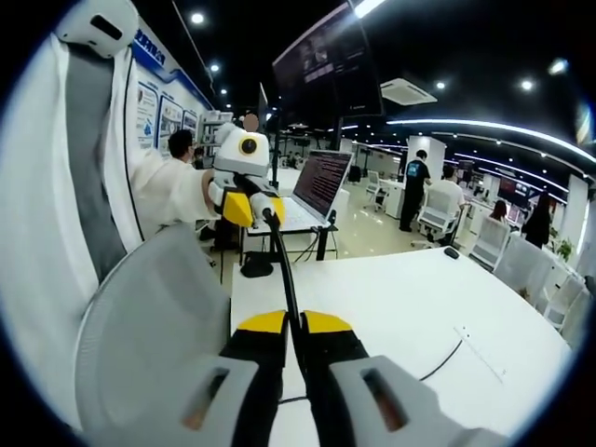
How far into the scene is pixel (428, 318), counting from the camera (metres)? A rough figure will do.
About 0.42 m
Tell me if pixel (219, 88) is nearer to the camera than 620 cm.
Yep
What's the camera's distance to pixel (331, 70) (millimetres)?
About 447 mm
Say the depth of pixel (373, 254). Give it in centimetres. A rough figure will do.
About 242 cm
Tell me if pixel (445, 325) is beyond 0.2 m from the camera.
Yep
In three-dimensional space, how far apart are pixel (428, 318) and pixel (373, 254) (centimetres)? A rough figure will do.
About 210 cm
